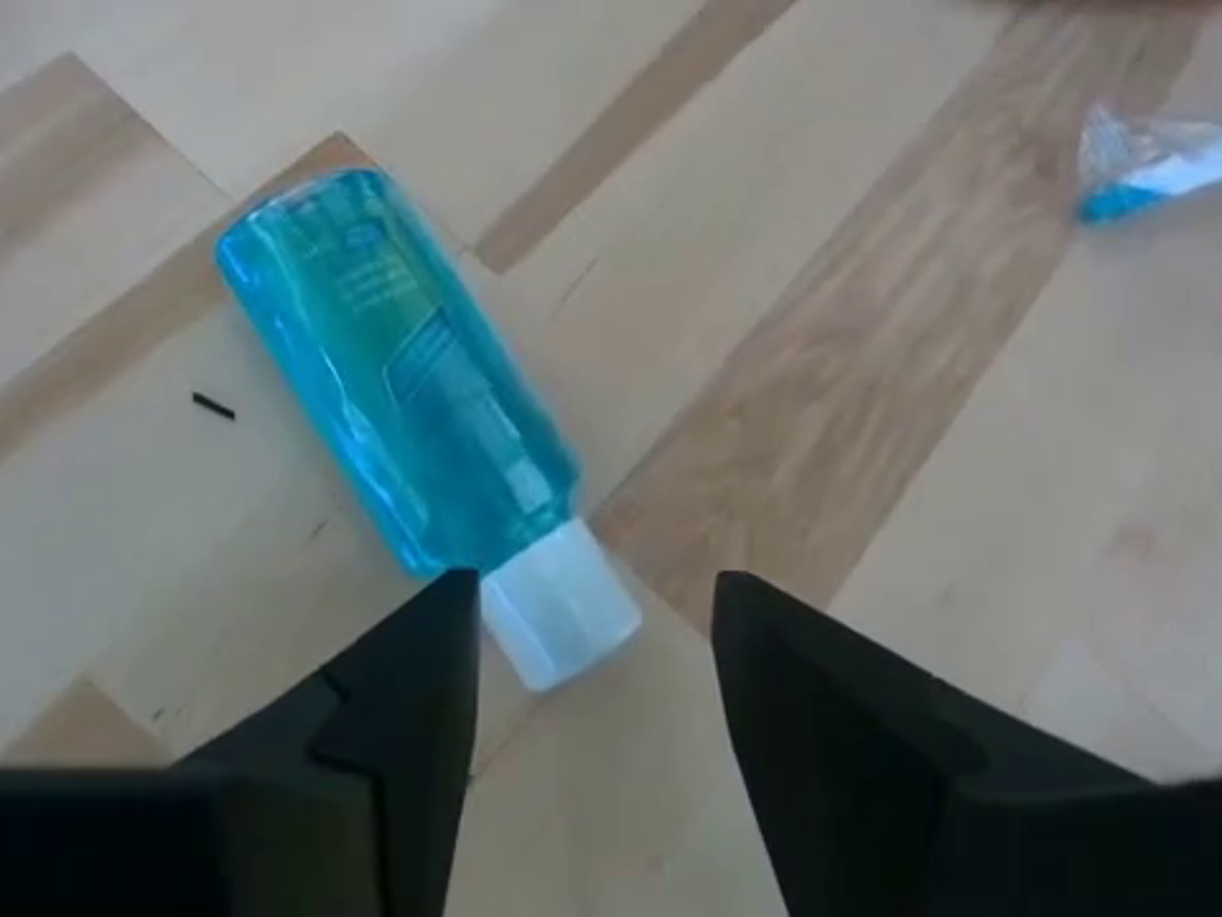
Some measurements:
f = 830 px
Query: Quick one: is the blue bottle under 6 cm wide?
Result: yes
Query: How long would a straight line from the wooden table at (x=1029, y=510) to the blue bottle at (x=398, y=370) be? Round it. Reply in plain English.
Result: Straight-line distance, the wooden table to the blue bottle: 14 cm.
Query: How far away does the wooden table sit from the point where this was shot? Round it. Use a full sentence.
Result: The wooden table appears at a camera distance of 17 cm.
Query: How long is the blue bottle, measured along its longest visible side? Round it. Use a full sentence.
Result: From one end to the other, the blue bottle is roughly 9 cm.
